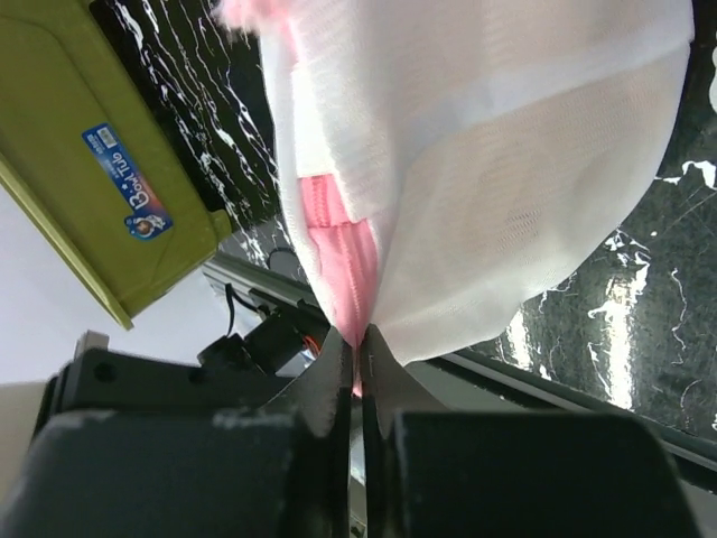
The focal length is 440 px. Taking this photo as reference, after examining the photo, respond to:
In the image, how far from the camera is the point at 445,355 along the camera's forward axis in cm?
37.8

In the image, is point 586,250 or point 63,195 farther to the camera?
point 63,195

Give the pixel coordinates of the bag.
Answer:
(504, 168)

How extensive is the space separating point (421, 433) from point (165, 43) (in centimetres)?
45.9

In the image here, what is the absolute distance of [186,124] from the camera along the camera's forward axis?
466mm

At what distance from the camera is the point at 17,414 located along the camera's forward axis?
152 mm

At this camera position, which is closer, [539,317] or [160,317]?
[539,317]

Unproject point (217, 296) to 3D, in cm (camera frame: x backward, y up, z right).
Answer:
(-84.6, -4.4, -28.0)

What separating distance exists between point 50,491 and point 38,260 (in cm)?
76.4

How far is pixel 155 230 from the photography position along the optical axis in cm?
47.6

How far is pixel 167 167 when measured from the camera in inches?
18.86

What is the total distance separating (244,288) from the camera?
2.192 feet

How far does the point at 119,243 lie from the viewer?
45.0 cm

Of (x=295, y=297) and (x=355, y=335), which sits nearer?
(x=355, y=335)

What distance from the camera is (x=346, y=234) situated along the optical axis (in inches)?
4.66

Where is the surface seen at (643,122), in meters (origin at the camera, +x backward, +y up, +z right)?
(-0.150, 0.052, 0.097)

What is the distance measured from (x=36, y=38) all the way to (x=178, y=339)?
544 millimetres

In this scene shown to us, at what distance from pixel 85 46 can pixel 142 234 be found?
186mm
